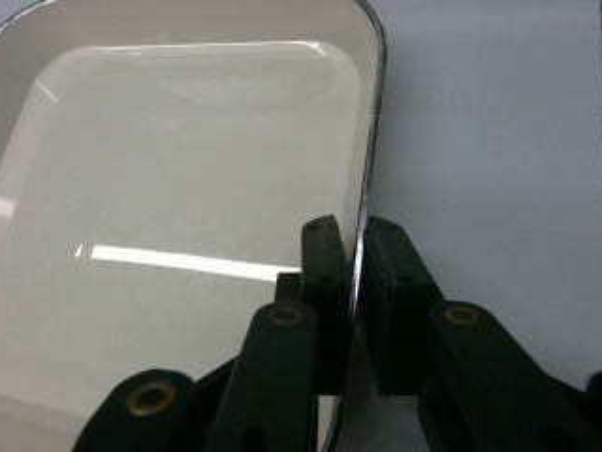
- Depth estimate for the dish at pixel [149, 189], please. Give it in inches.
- 5.4 inches
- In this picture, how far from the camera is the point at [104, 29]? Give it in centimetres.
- 15.6 centimetres
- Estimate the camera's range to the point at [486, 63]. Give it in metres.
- 0.123 metres
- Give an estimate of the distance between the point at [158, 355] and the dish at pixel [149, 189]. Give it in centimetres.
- 5.4 centimetres
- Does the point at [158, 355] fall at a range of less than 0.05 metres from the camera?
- No
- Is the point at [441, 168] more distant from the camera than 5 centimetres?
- Yes
